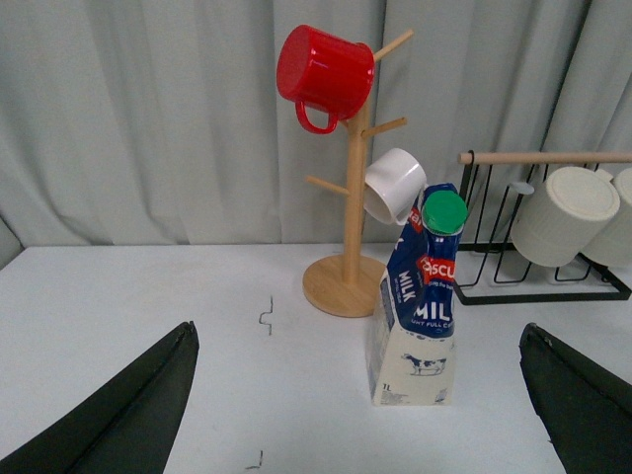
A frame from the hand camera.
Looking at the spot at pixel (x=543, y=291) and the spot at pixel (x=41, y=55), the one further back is the spot at pixel (x=543, y=291).
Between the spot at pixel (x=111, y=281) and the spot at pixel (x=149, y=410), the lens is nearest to the spot at pixel (x=149, y=410).
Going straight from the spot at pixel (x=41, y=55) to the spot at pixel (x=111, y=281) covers 11 in.
